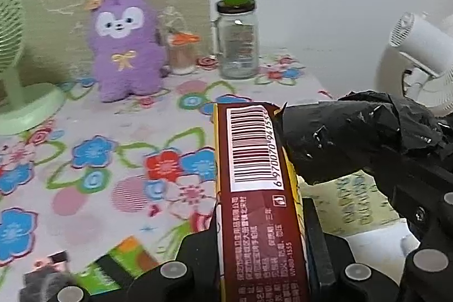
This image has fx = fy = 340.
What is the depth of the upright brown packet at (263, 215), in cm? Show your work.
Real size: about 2.0 cm
Opposite edges: (221, 219), (299, 212)
Size in pixels = sqrt((299 - 221)^2 + (219 - 212)^2) = 78 px
Depth = focal length * real size / size in pixels = 340 * 2.0 / 78 = 8.7 cm
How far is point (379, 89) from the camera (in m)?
0.926
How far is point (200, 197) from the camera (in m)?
0.377
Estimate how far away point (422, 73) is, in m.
0.733
